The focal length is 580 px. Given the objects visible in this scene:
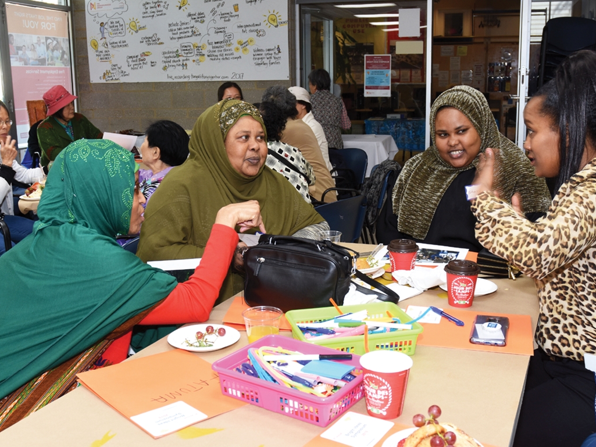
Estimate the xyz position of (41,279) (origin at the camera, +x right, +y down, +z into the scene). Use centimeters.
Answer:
(-65, 14, 150)

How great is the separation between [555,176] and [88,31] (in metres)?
7.29

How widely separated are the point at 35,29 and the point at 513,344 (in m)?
7.36

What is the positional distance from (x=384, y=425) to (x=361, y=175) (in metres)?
4.23

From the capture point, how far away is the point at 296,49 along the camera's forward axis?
6.76 metres

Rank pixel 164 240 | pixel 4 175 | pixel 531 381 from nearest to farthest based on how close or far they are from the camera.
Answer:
1. pixel 531 381
2. pixel 164 240
3. pixel 4 175

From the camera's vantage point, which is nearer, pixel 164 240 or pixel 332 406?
pixel 332 406

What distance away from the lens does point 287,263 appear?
1.65 meters

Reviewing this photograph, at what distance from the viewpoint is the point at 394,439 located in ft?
3.18

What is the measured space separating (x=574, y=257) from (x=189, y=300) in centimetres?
101

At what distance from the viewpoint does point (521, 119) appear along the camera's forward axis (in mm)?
6121

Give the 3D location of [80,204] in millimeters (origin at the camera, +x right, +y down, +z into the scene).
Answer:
(-601, -53, 1622)

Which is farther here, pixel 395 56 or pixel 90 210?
pixel 395 56

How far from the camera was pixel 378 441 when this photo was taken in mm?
1034

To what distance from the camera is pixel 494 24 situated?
613cm

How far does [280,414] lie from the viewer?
1.15 m

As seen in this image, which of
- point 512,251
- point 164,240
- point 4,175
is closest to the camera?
point 512,251

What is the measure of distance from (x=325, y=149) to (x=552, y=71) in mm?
2107

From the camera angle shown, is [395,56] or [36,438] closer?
[36,438]

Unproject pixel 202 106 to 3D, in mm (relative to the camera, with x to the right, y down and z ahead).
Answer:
(-1182, -1449, 7201)

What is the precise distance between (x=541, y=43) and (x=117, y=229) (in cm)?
538

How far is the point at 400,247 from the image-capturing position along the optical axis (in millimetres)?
2001

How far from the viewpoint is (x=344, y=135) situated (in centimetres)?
685
